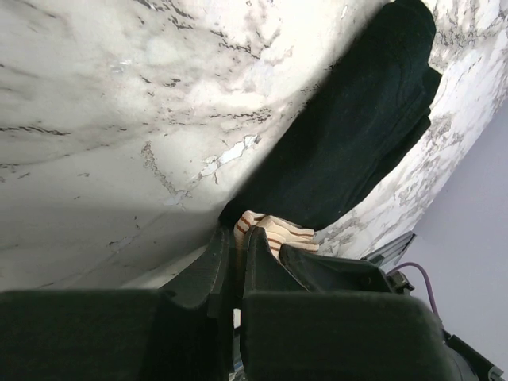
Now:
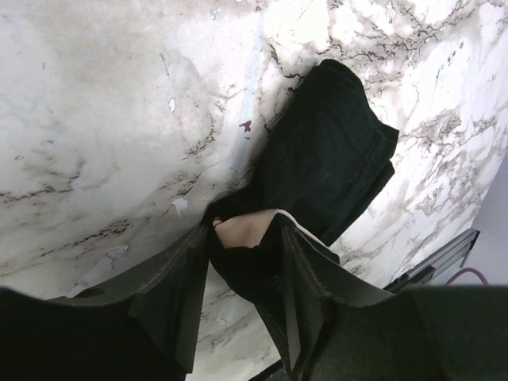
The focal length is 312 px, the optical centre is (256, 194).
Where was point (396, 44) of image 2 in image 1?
[457, 36]
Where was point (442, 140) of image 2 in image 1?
[435, 140]
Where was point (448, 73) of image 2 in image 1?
[464, 80]
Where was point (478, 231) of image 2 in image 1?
[414, 234]
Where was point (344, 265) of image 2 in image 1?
[346, 229]
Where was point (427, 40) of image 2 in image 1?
[470, 42]
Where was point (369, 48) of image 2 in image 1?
[445, 30]
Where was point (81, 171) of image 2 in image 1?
[273, 42]
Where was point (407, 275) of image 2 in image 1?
[367, 257]
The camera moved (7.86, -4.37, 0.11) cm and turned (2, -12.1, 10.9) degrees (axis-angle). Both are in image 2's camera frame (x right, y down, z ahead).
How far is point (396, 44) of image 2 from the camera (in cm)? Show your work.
In image 1: (457, 36)
Lens distortion: small
With the camera's turn undone = (457, 36) rotated by (-2, 12.1, -10.9) degrees = (519, -23)
Parallax in x = 519 - 396 = 123 px
Pixels from centre = 519 - 256 = 263 px
Depth = (focal length · move right - pixels from centre · move ahead) / parallax = (312 · 7.86 - 263 · 0.11) / 123 = (2452.32 - 28.93) / 123 = 2423.39 / 123 = 19.7 cm
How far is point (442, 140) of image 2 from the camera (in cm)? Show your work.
In image 1: (435, 140)
Lens distortion: small
With the camera's turn undone = (435, 140) rotated by (-2, 12.1, -10.9) degrees = (518, 99)
Parallax in x = 518 - 442 = 76 px
Pixels from centre = 518 - 256 = 262 px
Depth = (focal length · move right - pixels from centre · move ahead) / parallax = (312 · 7.86 - 262 · 0.11) / 76 = (2452.32 - 28.82) / 76 = 2423.5 / 76 = 31.9 cm
